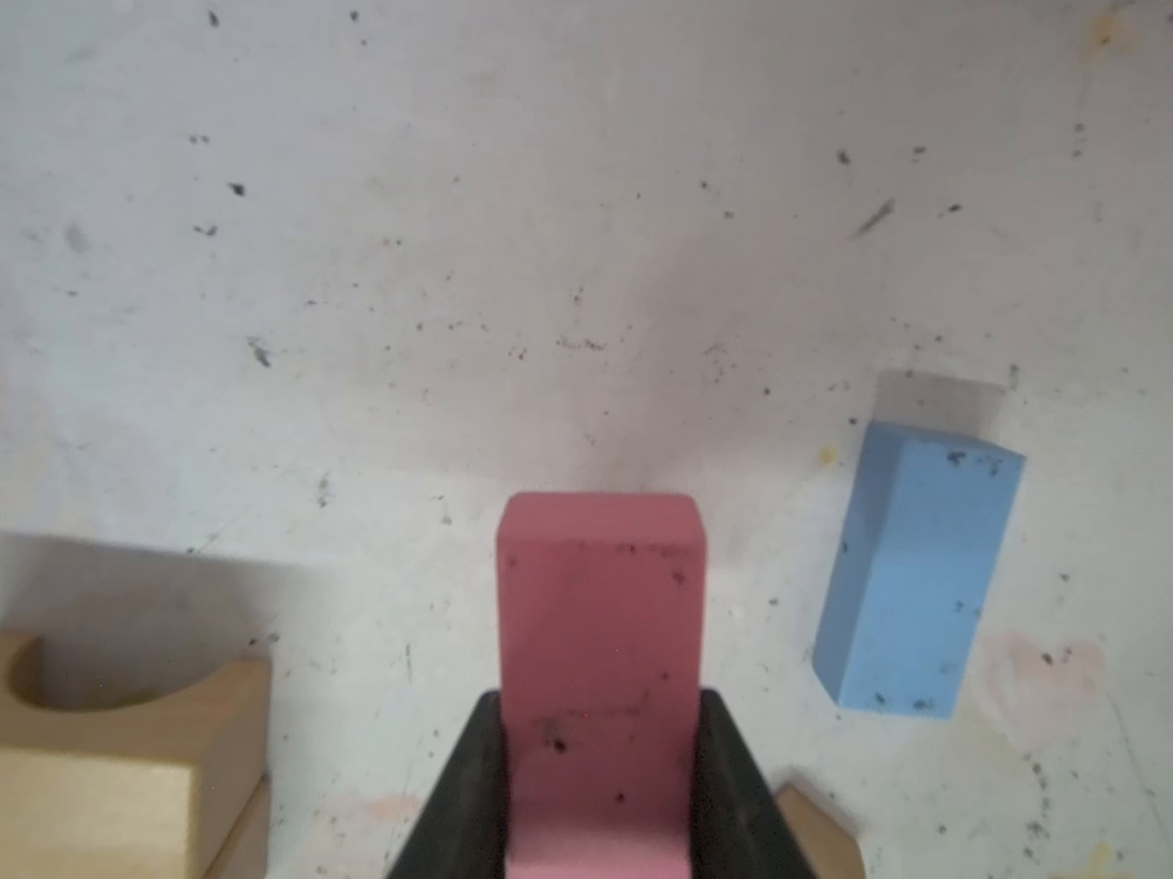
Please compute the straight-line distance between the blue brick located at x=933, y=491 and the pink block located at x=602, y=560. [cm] 8.4cm
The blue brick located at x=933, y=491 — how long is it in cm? 6.1cm
